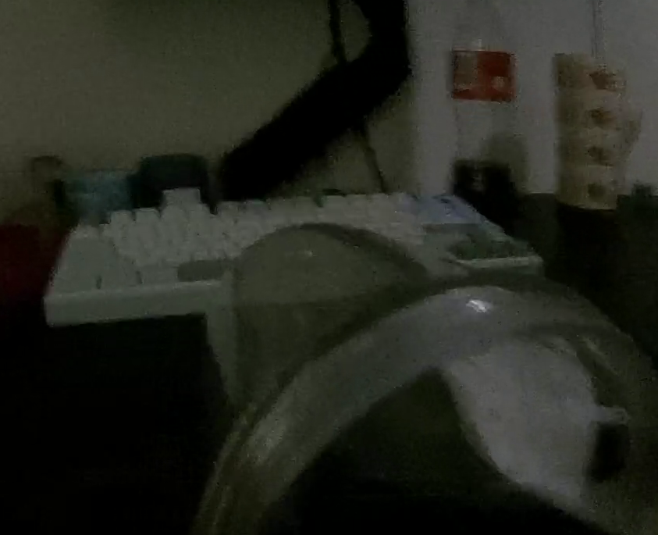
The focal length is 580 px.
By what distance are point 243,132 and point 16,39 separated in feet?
0.843

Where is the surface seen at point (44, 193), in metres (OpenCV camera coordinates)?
(-0.282, -0.078, 0.536)

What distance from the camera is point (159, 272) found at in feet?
1.056

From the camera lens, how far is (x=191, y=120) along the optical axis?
0.580 meters

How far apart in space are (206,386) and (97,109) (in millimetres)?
417

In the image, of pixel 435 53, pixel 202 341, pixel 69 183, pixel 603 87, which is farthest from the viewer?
pixel 435 53

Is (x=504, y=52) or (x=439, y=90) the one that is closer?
(x=504, y=52)

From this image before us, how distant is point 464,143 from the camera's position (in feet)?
1.741

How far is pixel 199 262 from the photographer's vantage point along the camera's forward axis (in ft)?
1.098

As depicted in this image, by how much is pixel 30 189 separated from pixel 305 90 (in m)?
0.301

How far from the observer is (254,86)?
587 mm

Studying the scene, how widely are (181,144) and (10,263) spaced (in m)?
0.283

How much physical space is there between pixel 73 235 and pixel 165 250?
78 millimetres

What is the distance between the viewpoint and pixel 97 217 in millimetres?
394

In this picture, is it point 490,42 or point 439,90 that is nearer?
point 490,42

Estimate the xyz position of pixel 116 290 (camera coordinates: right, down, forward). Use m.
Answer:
(-0.114, 0.012, 0.303)

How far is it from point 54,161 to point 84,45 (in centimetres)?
12.4

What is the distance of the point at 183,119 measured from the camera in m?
0.577

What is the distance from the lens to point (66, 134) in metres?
0.545

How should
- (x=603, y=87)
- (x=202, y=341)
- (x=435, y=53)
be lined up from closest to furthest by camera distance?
(x=202, y=341), (x=603, y=87), (x=435, y=53)

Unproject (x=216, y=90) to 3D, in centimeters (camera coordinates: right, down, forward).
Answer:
(-11.0, -18.3, 57.7)

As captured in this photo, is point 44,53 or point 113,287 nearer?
point 113,287

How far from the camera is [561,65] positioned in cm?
54.5
